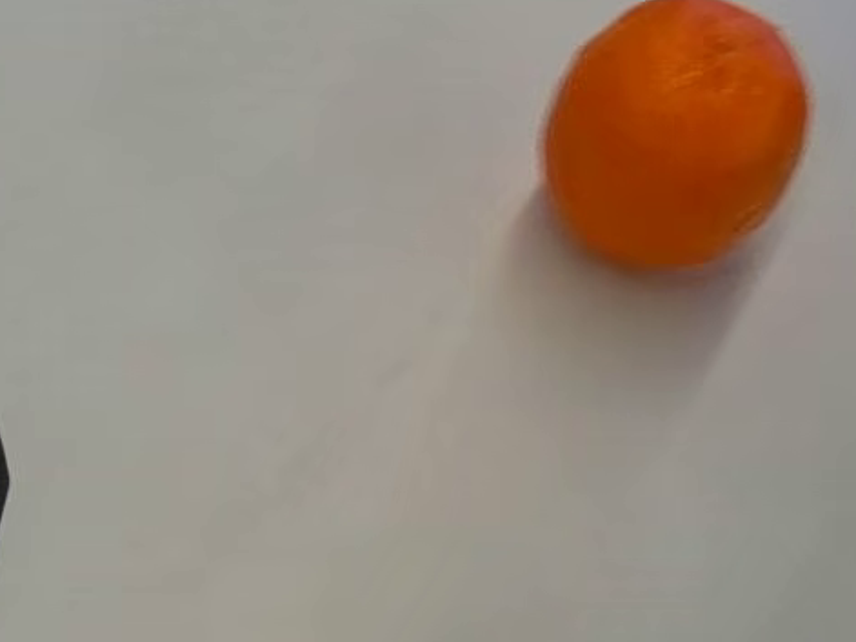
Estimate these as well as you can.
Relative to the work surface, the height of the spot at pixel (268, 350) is 0 millimeters.
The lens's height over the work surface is 315 millimeters.
